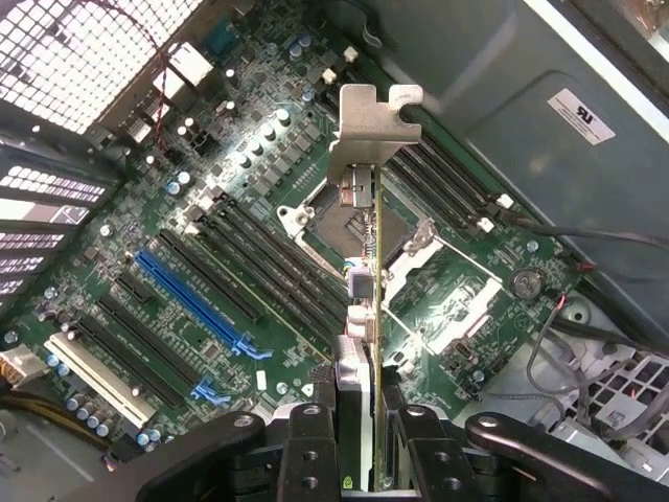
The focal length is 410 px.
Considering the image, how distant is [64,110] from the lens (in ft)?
0.72

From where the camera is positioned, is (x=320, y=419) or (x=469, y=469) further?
(x=320, y=419)

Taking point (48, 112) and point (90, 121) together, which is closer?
point (48, 112)

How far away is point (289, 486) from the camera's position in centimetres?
7.3

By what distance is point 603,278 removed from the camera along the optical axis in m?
0.29

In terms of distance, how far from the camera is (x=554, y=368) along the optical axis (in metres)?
0.31

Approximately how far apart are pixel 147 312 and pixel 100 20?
0.586 ft

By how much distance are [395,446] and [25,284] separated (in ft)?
0.93

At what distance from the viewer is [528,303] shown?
0.29 meters

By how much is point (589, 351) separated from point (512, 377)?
0.07m

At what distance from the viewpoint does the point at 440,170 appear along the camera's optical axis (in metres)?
0.29

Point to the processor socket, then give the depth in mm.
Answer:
[313, 214], 287 mm

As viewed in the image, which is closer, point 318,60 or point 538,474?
point 538,474

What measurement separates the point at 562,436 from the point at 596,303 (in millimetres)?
135

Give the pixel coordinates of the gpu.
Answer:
(369,275)

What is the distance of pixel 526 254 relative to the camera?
29.3 cm

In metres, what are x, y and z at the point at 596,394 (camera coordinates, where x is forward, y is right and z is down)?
(0.294, 0.190, 0.100)

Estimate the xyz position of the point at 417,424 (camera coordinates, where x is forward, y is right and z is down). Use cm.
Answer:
(10.3, 2.1, 4.2)

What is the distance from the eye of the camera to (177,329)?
28.8cm
